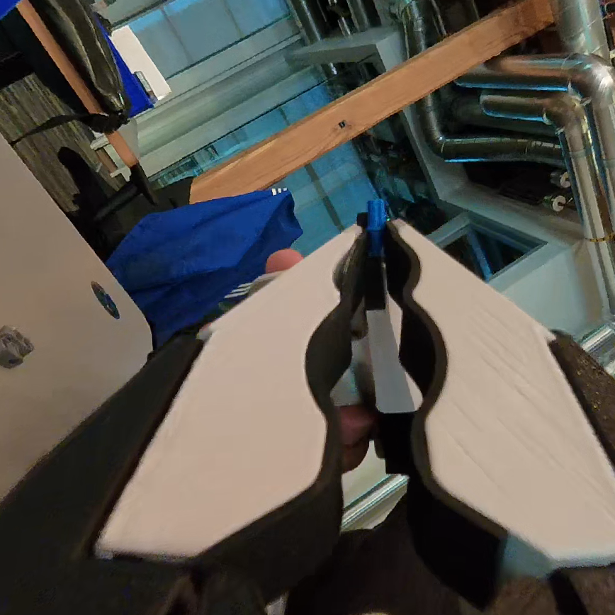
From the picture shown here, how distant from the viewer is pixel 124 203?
1.944 m

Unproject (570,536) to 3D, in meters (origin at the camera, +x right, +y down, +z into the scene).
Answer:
(0.031, 0.026, 0.063)

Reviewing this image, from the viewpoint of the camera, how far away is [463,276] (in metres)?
0.108

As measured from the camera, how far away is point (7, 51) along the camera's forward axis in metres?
1.477

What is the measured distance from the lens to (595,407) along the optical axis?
7.8 cm

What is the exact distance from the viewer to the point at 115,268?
1.890m

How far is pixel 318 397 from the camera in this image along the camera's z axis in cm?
8.8

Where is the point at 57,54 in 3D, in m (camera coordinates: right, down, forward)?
(-0.561, -0.590, 1.394)

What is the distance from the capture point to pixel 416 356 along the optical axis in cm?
10.3

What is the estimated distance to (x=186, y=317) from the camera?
2200 mm

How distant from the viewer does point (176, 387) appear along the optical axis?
90 millimetres

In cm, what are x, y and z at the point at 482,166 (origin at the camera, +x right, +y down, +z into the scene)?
(146.7, -116.6, 446.1)
